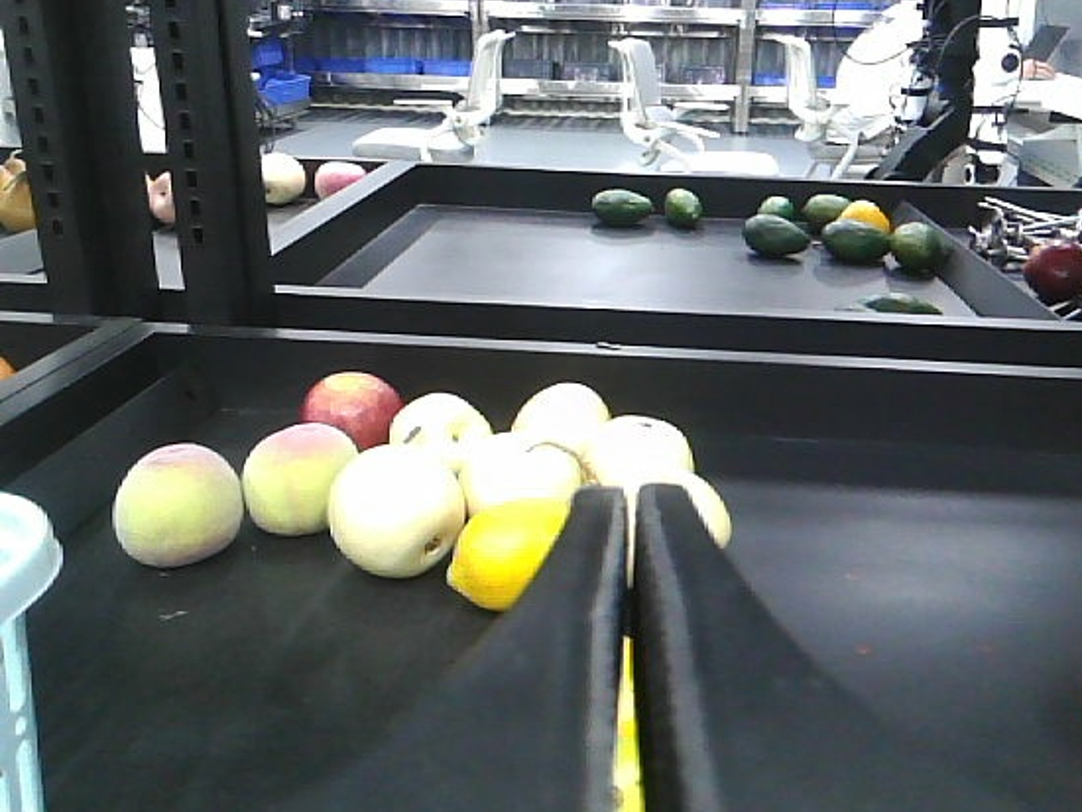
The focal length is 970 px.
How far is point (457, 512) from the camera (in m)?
0.63
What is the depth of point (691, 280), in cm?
127.9
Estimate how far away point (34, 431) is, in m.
0.70
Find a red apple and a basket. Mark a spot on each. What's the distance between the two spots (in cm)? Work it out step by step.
Red apple: pixel (1055, 270), depth ≈ 120.1 cm
Basket: pixel (32, 551), depth ≈ 37.5 cm
Difference in the image plane ≈ 76.9 cm
Depth difference = 120.1 - 37.5 = 82.6 cm
Distance = √(difference in the image plane² + depth difference²) = √(76.9² + 82.6²) = 112.9 cm
